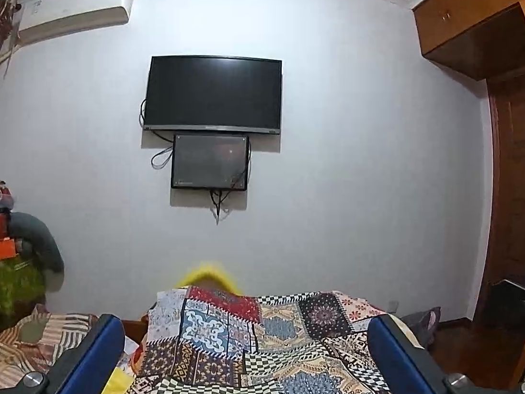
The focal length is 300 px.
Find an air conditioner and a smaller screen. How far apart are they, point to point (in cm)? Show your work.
Air conditioner: pixel (78, 16), depth ≈ 122.1 cm
Smaller screen: pixel (211, 161), depth ≈ 147.7 cm
Difference in the image plane ≈ 130.0 cm
Depth difference = 147.7 − 122.1 = 25.6 cm
Straight-line distance = √(difference in the image plane² + depth difference²) = √(130.0² + 25.6²) = 132.5 cm
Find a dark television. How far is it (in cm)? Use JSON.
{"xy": [214, 95], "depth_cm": 142.9}
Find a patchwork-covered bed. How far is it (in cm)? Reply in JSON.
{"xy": [293, 356], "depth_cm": 66.7}
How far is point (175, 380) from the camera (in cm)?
55.1
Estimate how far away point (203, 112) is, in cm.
143.6
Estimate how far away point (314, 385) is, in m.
0.526
